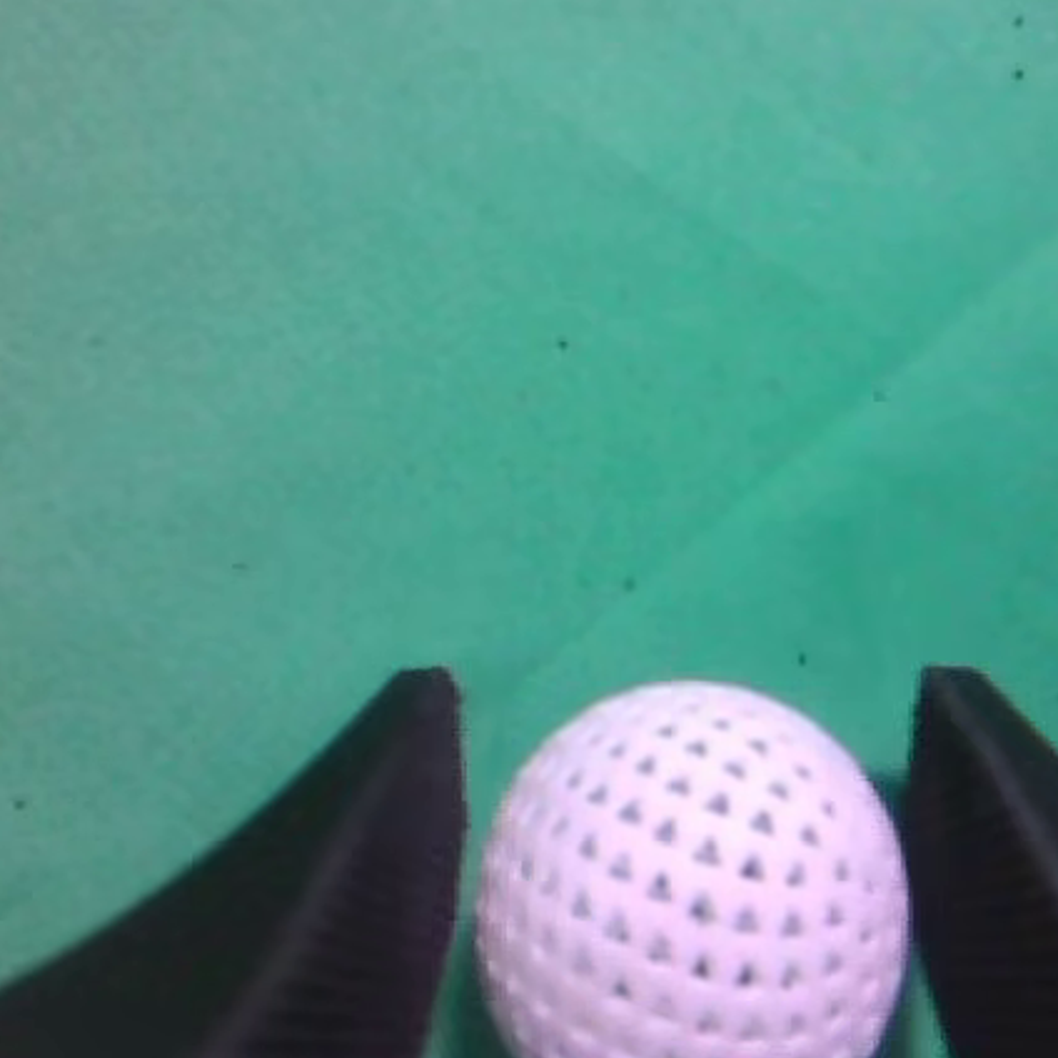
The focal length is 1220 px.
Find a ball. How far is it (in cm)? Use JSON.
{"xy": [697, 894], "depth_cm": 9.6}
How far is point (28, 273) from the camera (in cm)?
13.8
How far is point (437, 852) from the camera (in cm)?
10.6
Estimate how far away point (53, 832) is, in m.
0.134
